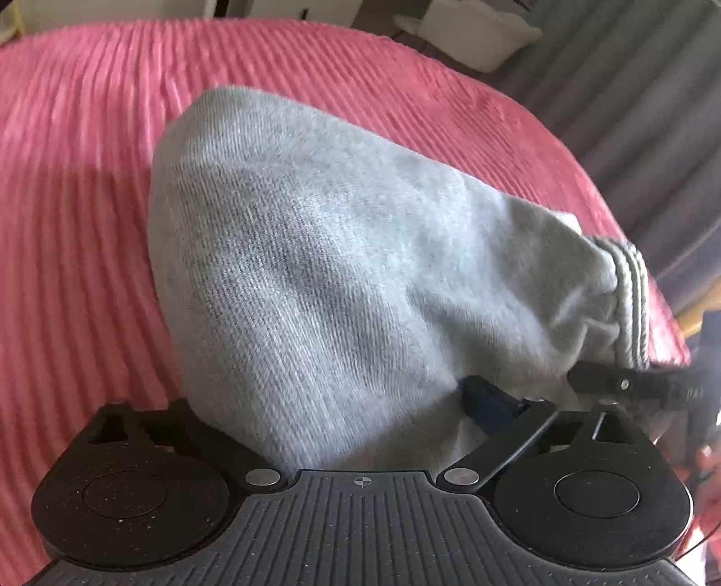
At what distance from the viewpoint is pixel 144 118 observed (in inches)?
6.28

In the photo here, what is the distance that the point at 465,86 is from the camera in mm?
402

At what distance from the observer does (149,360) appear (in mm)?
115

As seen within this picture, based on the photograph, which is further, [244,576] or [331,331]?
[331,331]

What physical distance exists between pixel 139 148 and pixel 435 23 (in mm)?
1228

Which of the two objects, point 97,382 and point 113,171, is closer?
point 97,382

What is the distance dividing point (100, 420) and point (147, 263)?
0.085 metres

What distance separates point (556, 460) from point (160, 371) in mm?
136

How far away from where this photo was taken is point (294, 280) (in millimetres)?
91

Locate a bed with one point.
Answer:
(67,189)

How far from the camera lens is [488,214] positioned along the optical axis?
15.8 centimetres

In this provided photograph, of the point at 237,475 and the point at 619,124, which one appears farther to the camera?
the point at 619,124

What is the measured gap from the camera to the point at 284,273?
90 mm

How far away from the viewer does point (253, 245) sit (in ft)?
0.285

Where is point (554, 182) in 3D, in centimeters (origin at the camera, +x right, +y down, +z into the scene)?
(24.8, -15.0, 36.8)

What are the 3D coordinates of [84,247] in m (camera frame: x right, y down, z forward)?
(-0.134, -0.025, 0.119)

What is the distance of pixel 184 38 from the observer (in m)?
0.230

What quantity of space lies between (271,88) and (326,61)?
0.320 ft
